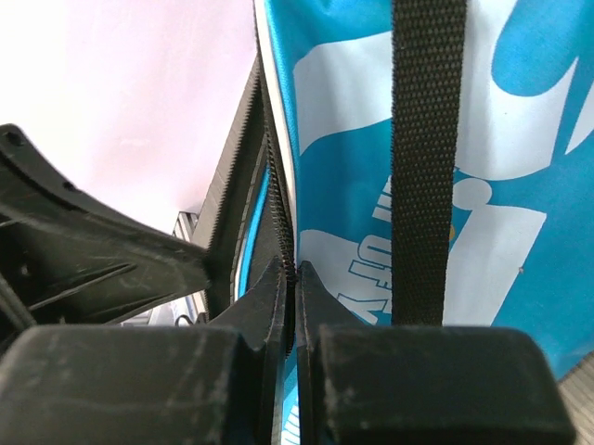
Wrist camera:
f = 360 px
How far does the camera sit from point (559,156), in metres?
0.146 m
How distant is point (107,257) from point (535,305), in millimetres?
205 mm
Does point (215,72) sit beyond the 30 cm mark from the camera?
yes
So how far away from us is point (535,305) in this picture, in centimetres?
17.3 cm
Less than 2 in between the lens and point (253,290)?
no
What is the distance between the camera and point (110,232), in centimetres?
16.8 cm
